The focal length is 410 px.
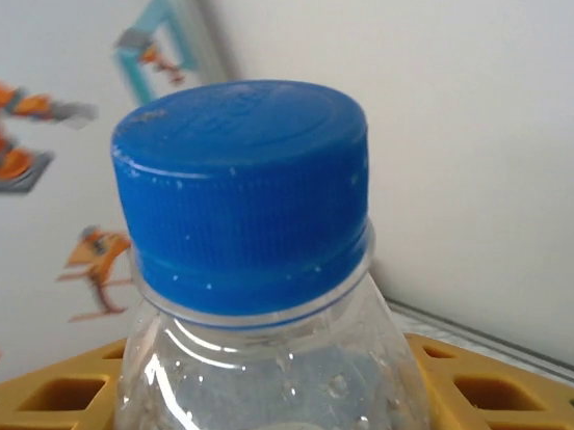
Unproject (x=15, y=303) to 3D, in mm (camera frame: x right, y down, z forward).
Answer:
(-464, 152, 686)

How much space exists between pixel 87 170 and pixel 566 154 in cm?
72.5

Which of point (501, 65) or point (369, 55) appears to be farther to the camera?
point (369, 55)

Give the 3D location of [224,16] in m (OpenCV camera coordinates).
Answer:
(-0.124, -0.392, 0.792)

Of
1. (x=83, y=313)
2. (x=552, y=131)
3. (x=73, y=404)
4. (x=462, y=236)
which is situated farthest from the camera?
(x=83, y=313)

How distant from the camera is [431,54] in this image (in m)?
0.52

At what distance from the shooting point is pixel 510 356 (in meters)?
0.65

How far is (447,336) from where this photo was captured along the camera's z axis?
712 millimetres

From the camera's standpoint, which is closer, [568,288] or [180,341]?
[180,341]

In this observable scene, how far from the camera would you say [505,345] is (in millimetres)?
690

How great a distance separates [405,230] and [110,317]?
584mm

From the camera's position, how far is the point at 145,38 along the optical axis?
29.70 inches

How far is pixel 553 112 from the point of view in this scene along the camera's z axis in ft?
1.47

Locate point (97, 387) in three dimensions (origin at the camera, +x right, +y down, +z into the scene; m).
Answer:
(-0.034, 0.031, 0.073)

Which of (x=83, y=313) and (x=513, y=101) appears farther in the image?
(x=83, y=313)

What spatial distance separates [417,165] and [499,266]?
0.19 meters

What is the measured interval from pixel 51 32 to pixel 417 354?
2.580ft

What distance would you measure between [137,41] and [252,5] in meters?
0.22

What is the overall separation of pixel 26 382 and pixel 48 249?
741 millimetres

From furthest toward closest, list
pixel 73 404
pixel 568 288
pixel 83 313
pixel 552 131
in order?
1. pixel 83 313
2. pixel 568 288
3. pixel 552 131
4. pixel 73 404

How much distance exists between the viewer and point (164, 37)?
776 millimetres

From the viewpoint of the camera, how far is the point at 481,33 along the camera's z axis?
461 mm

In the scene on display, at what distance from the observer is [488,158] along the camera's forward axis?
53.5 centimetres
